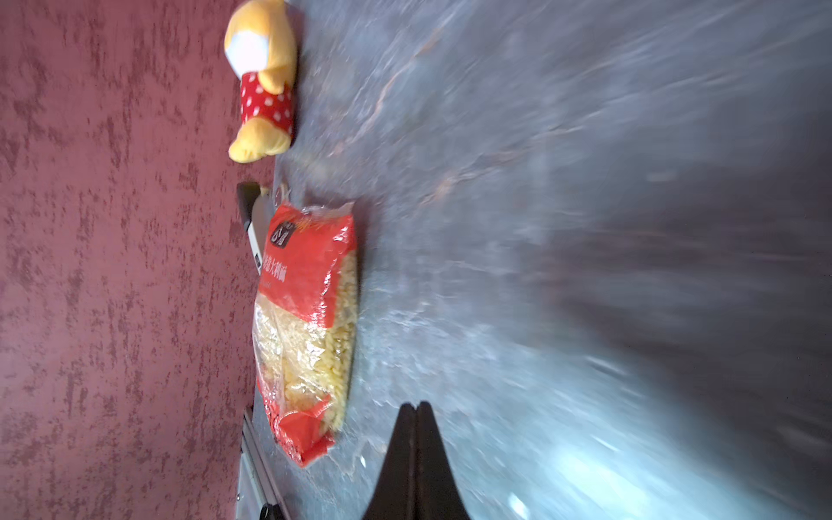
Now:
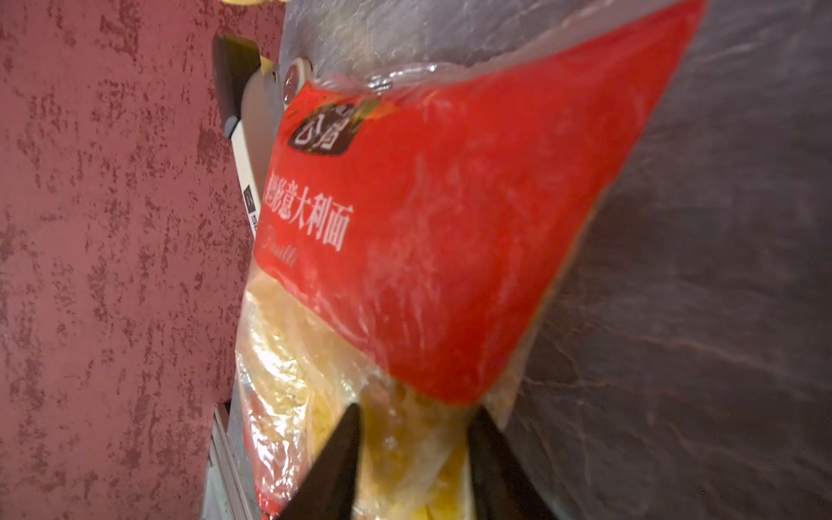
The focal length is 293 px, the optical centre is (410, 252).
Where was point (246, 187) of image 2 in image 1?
[256, 254]
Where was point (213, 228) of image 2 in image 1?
[240, 281]
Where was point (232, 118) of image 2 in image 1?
[247, 221]
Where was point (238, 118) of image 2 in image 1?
[250, 221]
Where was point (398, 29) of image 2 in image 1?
[317, 176]
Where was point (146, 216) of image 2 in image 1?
[200, 278]
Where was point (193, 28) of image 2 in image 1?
[225, 167]
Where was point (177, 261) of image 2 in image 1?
[218, 305]
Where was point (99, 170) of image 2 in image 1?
[176, 254]
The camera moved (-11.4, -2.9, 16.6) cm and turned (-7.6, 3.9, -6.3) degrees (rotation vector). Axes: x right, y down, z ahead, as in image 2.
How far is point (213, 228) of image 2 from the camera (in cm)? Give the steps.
Same point in image 1: (240, 281)
Lens distortion: small
Corrected for the turn = (240, 281) rotated by (7.6, -3.9, 6.3) degrees = (212, 222)
Shift in y = 222 - 228 = -6 px, too small to triangulate
Depth by eye ≈ 33.8 cm
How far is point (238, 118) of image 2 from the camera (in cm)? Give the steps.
Same point in image 1: (250, 221)
Lens distortion: small, but non-square pixels can throw off triangulation
Depth by eye ≈ 19.3 cm
